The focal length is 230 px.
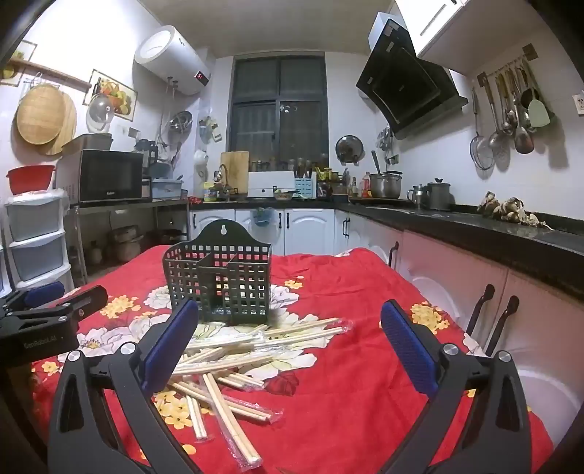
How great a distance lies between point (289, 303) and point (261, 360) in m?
0.161

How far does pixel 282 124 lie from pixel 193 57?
1.275 m

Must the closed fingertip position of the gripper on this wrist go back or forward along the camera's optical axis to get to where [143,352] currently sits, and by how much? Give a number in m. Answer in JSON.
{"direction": "back", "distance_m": 0.067}

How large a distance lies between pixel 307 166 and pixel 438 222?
6.754ft

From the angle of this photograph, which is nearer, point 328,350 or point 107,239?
point 328,350

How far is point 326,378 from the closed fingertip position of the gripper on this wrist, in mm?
154

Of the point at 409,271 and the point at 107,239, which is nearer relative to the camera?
the point at 409,271

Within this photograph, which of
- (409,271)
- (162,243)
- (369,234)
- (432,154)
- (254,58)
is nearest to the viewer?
(409,271)

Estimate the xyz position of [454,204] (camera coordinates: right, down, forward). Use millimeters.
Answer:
(896, -193, 968)

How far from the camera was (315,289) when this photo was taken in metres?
0.458

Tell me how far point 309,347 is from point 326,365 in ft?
0.135

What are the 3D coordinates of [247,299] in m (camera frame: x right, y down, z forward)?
(-0.066, 0.093, 0.334)

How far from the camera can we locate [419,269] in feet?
1.573

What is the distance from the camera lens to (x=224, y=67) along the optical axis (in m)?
2.093

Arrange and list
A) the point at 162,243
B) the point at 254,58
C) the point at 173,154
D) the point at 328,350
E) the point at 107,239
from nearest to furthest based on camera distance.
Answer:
1. the point at 328,350
2. the point at 107,239
3. the point at 162,243
4. the point at 173,154
5. the point at 254,58

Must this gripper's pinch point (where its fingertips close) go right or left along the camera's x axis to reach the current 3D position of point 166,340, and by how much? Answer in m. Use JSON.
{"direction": "left", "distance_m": 0.051}

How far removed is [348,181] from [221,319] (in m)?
2.102

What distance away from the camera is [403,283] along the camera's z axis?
1.508ft

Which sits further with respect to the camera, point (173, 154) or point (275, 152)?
point (275, 152)

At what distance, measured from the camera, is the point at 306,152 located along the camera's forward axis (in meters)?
2.322

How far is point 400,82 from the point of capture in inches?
40.26

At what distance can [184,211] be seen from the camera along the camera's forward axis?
5.894 ft

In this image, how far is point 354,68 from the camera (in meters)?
2.020

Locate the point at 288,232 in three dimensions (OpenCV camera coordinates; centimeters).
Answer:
(-1.0, -5.7, 182.2)

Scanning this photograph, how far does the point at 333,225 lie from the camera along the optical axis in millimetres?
1789

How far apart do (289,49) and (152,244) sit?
2688mm

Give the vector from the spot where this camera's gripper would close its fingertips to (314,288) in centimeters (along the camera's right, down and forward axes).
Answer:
(5.1, 6.8, 33.3)
